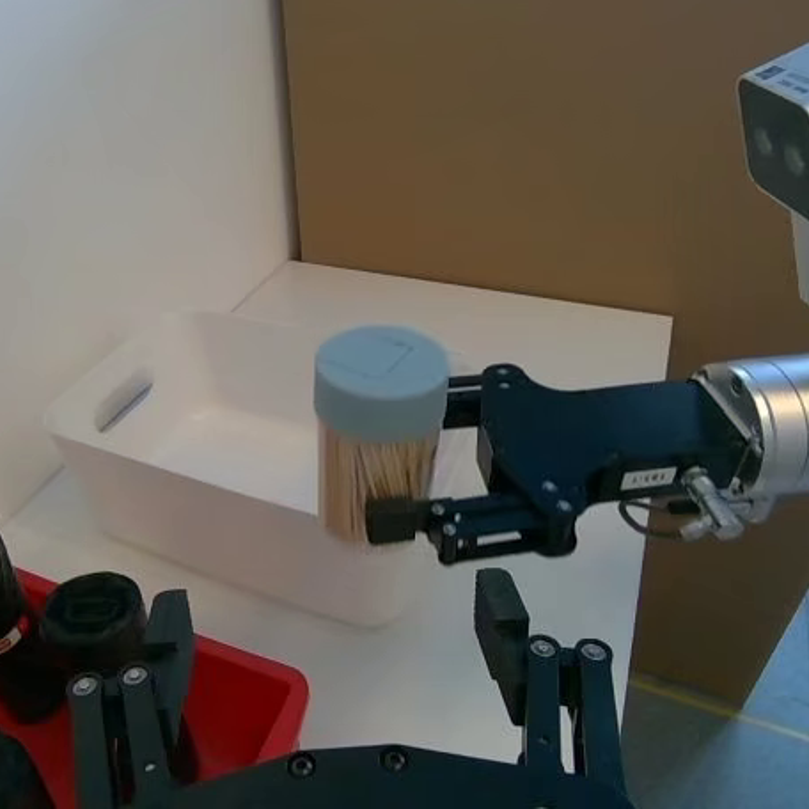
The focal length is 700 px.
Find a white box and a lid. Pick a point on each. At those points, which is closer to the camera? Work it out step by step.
White box: pixel (185, 437), depth ≈ 67.0 cm
Lid: pixel (378, 375), depth ≈ 25.0 cm
Comparison: 25.0 < 67.0
Closer to the camera: lid
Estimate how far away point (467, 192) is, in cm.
83.5
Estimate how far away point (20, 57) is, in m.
0.527
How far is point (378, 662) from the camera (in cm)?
46.6
